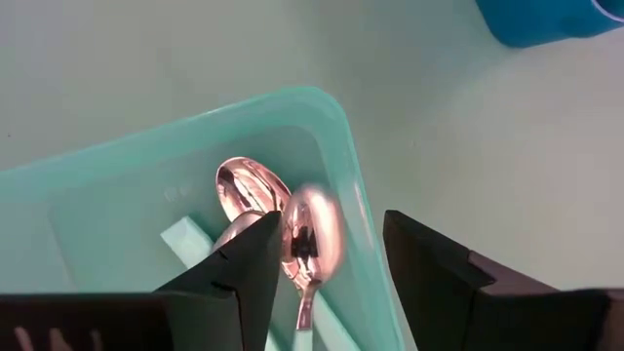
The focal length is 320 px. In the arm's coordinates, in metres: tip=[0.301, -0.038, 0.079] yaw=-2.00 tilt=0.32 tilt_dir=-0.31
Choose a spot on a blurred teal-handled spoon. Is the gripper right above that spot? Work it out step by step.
Blurred teal-handled spoon: at (311, 239)
Where the gripper would land: (334, 200)
Offset right in the picture ≈ -0.013 m
Offset up in the picture ≈ -0.020 m
Picture right, in the arm's axes = (cos(yaw), sin(yaw)) = (cos(-2.00), sin(-2.00)) = (-0.416, -0.909)
Picture up, in the arm's axes = (-sin(yaw), cos(yaw)) = (0.909, -0.416)
Move = offset right * picture right + offset up * picture up = -0.013 * (-0.416, -0.909) + (-0.020) * (0.909, -0.416) = (-0.013, 0.020) m
Goal = tip + move = (0.301, -0.038) + (-0.013, 0.020) = (0.288, -0.018) m
Distance to move = sqrt((-0.013)^2 + 0.020^2) = 0.024 m
Lined up (within 0.02 m)? 0.024 >= 0.02, so no
